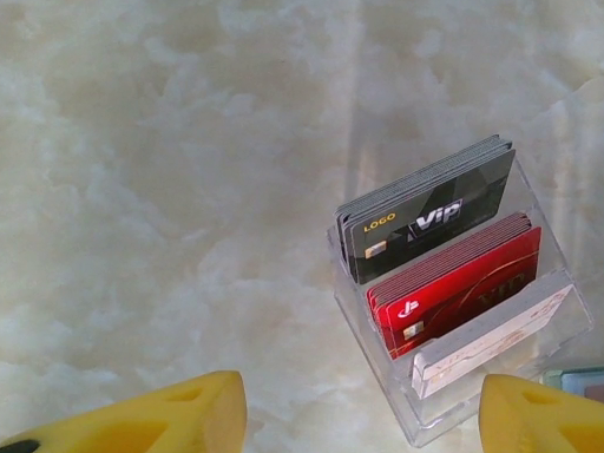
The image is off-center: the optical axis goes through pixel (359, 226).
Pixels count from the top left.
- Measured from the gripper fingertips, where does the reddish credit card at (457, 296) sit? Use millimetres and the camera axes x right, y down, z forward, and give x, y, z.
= (46, -1, 128)
